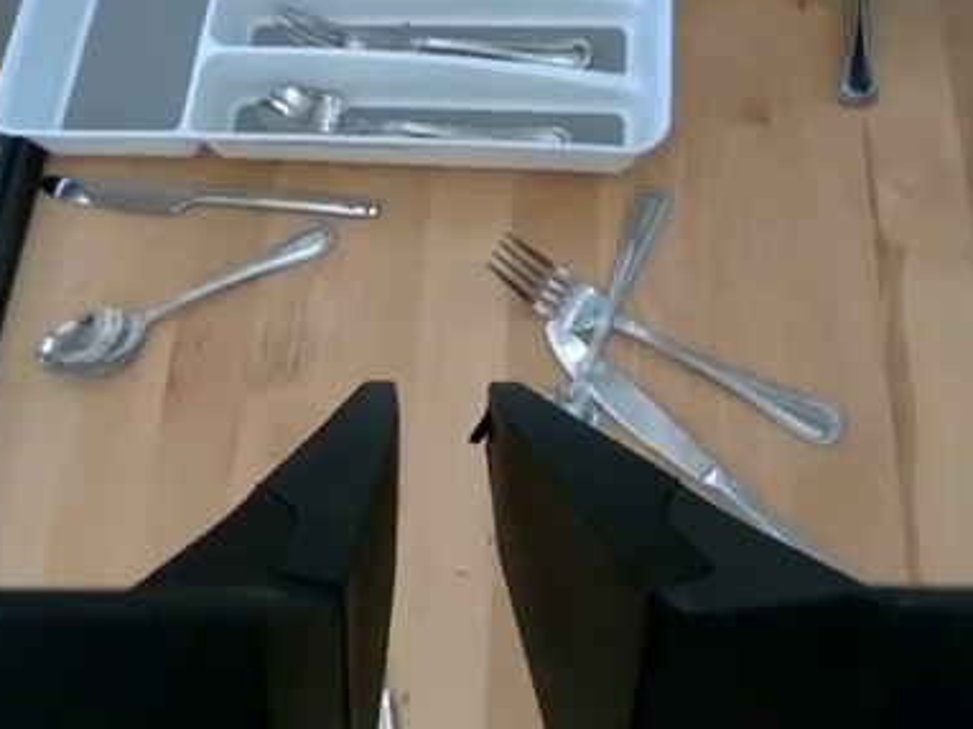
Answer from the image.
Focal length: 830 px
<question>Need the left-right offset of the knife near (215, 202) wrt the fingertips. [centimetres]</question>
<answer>10.9 centimetres to the left</answer>
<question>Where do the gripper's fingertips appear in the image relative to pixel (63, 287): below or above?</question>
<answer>below</answer>
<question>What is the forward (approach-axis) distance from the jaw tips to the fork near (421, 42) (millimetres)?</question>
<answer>426 millimetres</answer>
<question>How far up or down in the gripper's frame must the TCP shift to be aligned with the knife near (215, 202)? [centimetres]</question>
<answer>7.1 centimetres down</answer>
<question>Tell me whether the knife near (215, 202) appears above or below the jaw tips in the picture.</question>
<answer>above</answer>
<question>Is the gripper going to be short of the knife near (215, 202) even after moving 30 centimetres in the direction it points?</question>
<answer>yes</answer>
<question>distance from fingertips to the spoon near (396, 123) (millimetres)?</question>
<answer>393 millimetres</answer>
